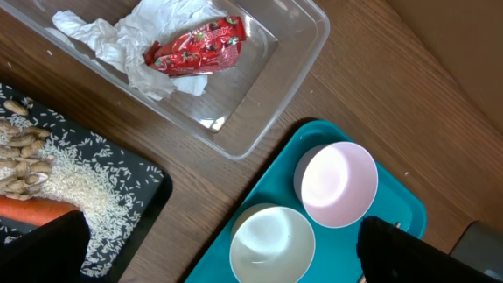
Q1. To get to the carrot in this view, which way must the white bowl at <272, 239> slide, left or right?
A1. left

Q2. To get to the red wrapper, which way along the depth axis does the teal serving tray at <396, 207> move, closer to the camera or farther from it?
A2. closer

Q3. Please say whether the carrot appears left or right of the red wrapper in the photo.
A3. left

Q4. With the camera as the reference point, is the carrot farther or closer than the teal serving tray at <396, 207>?
A4. closer

Q5. Across the image, toward the teal serving tray at <396, 207>, which way does the red wrapper need to go? Left or right?
A5. right

